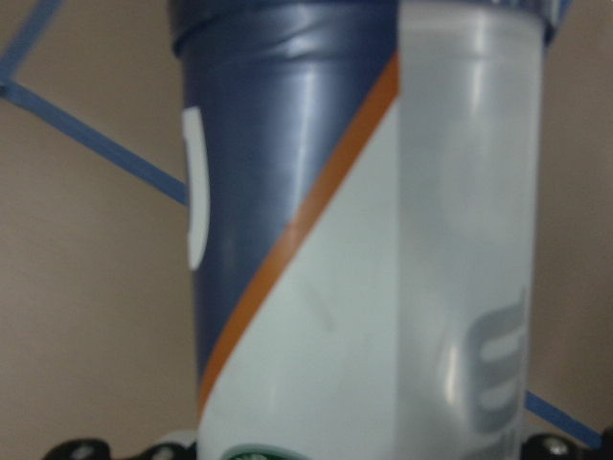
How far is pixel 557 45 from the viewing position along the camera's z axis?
268 mm

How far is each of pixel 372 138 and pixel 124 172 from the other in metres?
0.17

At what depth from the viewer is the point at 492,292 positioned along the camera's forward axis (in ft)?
0.44

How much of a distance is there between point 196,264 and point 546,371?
0.24m

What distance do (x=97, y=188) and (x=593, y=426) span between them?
0.33 meters

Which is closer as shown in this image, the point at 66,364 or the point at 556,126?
the point at 66,364

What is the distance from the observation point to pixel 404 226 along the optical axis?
0.12m

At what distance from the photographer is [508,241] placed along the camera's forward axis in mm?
147

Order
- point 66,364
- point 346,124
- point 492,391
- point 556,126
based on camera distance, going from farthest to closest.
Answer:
point 556,126
point 66,364
point 492,391
point 346,124

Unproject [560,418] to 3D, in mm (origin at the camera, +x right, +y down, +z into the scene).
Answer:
(158, 116, 276)

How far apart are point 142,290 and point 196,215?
12.7 cm

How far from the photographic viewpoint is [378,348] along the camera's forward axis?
114 mm

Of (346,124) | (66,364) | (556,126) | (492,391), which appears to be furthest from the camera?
(556,126)

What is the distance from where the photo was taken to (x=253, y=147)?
0.375 feet

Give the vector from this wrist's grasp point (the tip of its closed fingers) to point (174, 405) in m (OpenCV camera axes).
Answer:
(-0.084, 0.037, 0.081)

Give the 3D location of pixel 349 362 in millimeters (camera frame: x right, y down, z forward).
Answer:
(10, 33, 113)

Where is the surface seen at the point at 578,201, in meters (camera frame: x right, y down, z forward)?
(0.166, -0.018, 0.273)

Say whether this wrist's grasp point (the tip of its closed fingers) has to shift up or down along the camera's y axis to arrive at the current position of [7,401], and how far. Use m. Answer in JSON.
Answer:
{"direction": "down", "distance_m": 0.030}

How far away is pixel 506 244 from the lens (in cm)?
14.6

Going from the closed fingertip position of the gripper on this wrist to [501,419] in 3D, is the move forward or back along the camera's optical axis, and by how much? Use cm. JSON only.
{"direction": "back", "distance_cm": 3.1}

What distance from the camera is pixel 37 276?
230 mm

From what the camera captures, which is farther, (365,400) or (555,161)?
(555,161)

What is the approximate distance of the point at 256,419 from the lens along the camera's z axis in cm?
11.4

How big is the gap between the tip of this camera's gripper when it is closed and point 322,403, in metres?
0.05

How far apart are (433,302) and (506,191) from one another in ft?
0.17

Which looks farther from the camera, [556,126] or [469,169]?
[556,126]
